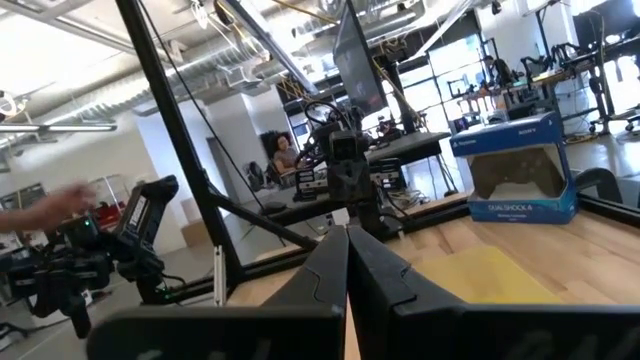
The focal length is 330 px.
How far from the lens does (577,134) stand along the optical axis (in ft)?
14.506

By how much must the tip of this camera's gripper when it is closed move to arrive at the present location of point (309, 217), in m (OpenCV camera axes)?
(-0.035, 0.108, 1.070)

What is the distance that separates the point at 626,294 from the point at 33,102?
5.583 metres

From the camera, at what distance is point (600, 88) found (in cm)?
415.8

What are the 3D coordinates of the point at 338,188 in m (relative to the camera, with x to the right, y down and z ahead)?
(0.037, 0.010, 0.544)

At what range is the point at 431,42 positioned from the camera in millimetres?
5156

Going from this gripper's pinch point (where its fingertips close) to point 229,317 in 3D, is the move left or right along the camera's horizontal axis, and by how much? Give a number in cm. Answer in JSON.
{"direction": "left", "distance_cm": 2.0}

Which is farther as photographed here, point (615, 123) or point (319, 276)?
point (615, 123)

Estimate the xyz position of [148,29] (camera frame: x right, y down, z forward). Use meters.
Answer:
(-0.368, -0.336, 0.707)

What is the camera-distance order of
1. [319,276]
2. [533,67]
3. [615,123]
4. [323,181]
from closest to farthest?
[319,276]
[323,181]
[615,123]
[533,67]

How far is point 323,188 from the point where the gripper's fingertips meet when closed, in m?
0.468

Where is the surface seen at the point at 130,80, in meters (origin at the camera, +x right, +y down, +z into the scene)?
(-2.602, -1.429, 4.514)

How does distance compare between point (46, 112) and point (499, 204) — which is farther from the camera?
point (46, 112)

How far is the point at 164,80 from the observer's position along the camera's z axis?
0.714m

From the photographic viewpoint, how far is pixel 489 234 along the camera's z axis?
60.8 centimetres

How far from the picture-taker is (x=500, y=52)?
5.158 m

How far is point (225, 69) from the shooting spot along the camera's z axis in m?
5.055

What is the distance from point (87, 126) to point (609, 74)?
7082 mm

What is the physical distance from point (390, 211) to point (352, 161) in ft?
0.896

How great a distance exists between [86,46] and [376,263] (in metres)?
4.596

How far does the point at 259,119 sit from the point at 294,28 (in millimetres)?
1543

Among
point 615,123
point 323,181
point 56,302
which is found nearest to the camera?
point 323,181

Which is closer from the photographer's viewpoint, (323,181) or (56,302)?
(323,181)

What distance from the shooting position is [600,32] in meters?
3.945

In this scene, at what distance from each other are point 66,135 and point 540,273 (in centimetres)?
594.4

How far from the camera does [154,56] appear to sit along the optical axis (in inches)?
27.66

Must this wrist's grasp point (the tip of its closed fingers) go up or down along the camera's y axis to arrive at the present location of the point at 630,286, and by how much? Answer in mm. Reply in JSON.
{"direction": "down", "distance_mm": 100}
